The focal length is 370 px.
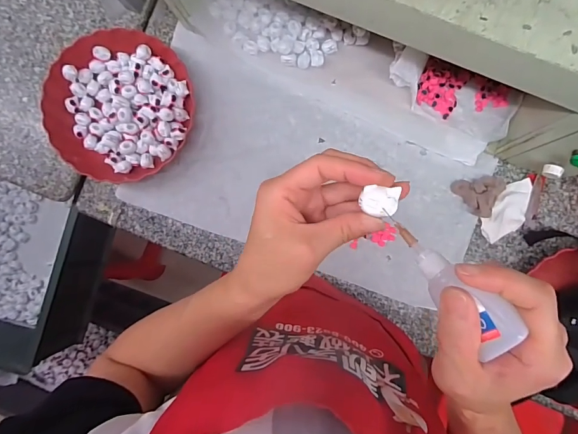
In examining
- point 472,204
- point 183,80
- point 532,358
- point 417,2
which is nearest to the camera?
point 532,358

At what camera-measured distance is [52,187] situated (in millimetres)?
677

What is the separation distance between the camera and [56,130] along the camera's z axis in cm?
62.9

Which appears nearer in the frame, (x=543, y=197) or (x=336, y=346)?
(x=336, y=346)

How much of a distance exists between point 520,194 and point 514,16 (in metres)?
0.35

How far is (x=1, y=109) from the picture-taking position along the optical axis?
2.272 ft

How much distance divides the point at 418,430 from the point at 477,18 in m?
0.35

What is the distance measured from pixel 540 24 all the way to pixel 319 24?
0.36 metres

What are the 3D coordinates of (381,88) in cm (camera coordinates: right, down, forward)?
(15.5, -21.3, 59.9)

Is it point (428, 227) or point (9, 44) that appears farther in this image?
point (9, 44)

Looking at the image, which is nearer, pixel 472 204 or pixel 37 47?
pixel 472 204

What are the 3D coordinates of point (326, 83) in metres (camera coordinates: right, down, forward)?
(0.064, -0.225, 0.614)

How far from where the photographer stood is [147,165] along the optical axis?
0.65 meters

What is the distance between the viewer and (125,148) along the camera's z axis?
635 millimetres

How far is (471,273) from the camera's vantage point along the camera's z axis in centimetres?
18.7

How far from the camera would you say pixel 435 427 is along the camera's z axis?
292 mm

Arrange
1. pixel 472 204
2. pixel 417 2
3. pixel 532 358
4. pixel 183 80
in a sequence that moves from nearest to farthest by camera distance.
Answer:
pixel 532 358, pixel 417 2, pixel 472 204, pixel 183 80

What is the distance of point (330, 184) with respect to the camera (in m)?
0.27

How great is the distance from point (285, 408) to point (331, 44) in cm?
55.7

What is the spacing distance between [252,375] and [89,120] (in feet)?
1.89

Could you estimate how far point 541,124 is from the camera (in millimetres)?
520

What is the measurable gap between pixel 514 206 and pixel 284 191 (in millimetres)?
509

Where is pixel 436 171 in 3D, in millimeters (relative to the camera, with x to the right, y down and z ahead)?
(251, -77, 608)
